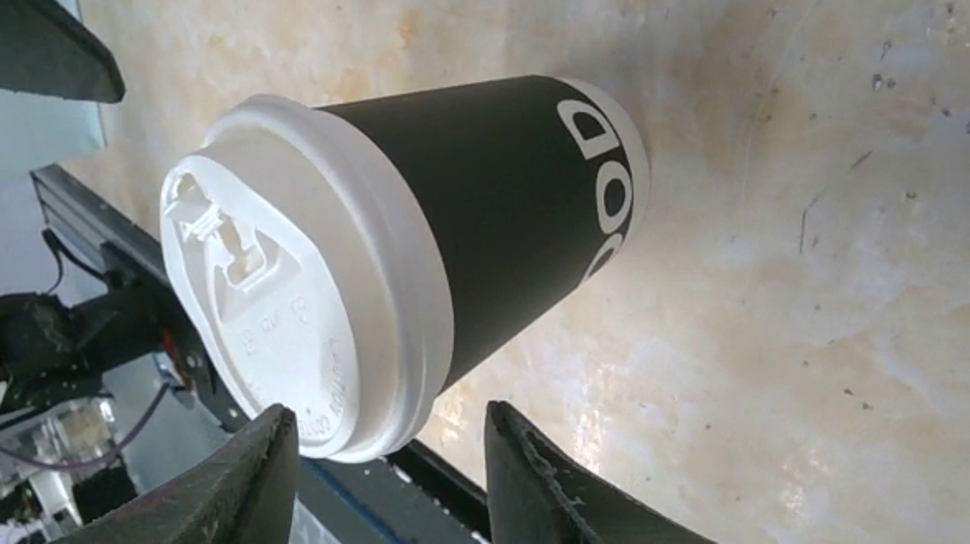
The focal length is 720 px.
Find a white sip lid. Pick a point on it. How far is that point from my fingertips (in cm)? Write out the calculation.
Where the fingertips would meet: pixel (390, 415), depth ~ 14.9 cm
White sip lid: pixel (299, 249), depth ~ 13.9 cm
Ahead = object depth - fingertip depth = 13.9 - 14.9 = -1.0 cm
Right of the fingertips ~ -1.7 cm
Down from the fingertips ~ -3.3 cm
Distance = sqrt(ahead**2 + right**2 + down**2) = sqrt((-1.0)**2 + (-1.7)**2 + (-3.3)**2) = 3.8 cm
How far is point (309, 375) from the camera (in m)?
0.156
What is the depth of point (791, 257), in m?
0.189
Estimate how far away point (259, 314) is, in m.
0.163
